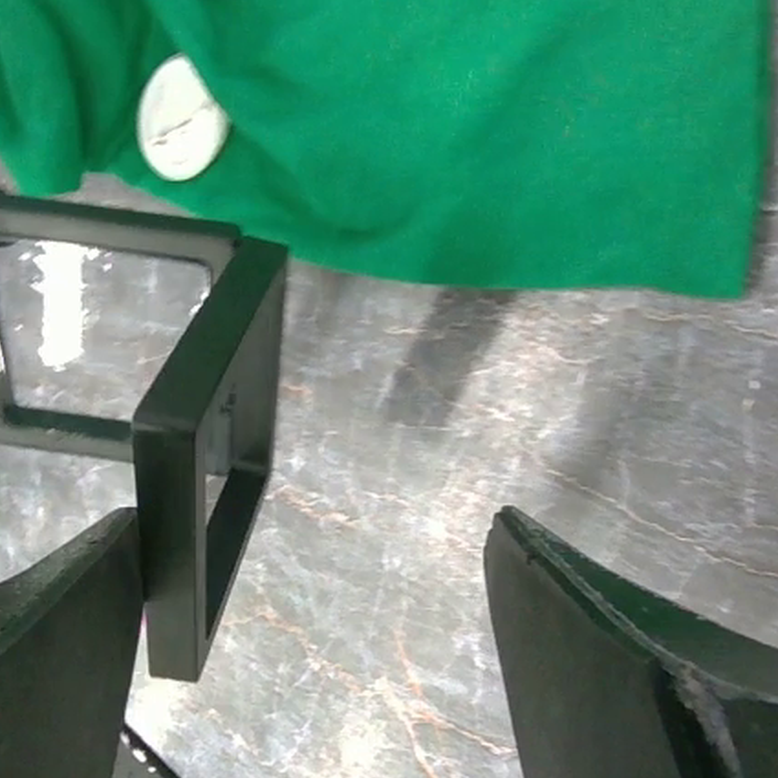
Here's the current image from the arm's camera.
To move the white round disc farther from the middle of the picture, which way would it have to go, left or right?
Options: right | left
left
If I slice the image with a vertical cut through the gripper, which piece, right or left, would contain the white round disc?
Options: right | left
left
